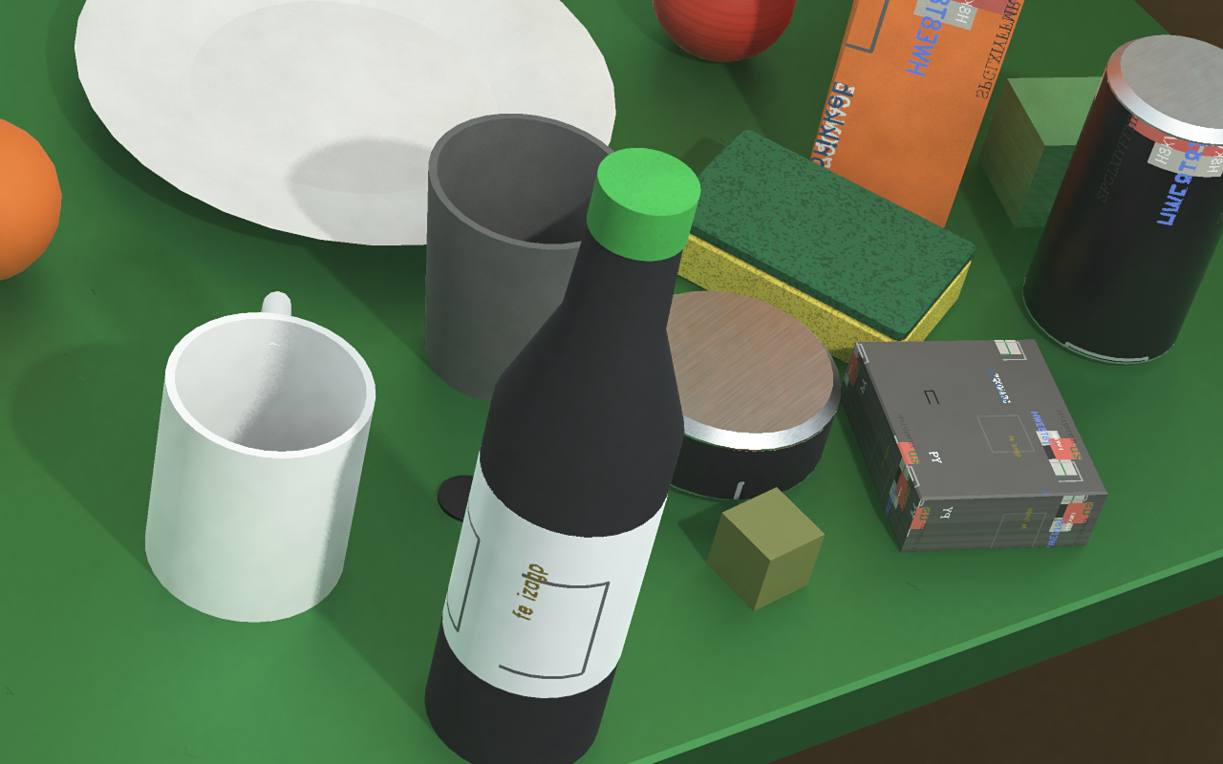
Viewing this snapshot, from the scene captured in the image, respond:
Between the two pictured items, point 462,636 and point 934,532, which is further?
point 934,532

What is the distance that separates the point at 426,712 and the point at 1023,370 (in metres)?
0.29

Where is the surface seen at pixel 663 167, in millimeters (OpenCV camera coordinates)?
(15, -61, 841)

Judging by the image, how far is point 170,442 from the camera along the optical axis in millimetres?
959

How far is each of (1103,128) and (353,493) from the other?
33.7cm

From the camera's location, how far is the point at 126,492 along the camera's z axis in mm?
1027

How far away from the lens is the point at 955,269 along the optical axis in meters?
1.16

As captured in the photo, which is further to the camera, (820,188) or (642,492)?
(820,188)

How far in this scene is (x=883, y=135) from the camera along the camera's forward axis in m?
1.19

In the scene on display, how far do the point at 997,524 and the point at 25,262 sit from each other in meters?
0.37

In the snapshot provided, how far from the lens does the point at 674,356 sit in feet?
3.55

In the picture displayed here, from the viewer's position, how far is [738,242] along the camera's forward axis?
1.15 meters

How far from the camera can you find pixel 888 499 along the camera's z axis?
1089mm

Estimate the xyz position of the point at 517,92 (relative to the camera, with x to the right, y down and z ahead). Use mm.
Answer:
(-39, -121, 1226)

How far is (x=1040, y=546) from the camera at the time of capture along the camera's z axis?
1095 millimetres

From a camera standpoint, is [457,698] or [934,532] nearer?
[457,698]

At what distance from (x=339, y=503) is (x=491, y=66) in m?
0.32
